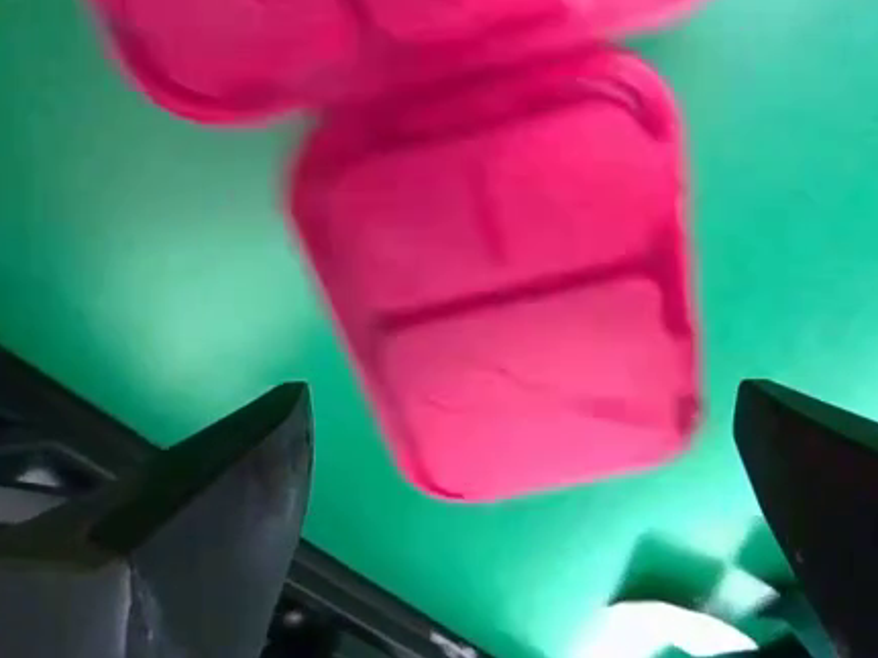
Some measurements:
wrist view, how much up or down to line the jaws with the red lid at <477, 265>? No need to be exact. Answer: up: 30 mm
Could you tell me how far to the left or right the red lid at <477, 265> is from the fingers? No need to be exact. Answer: left: 9 mm
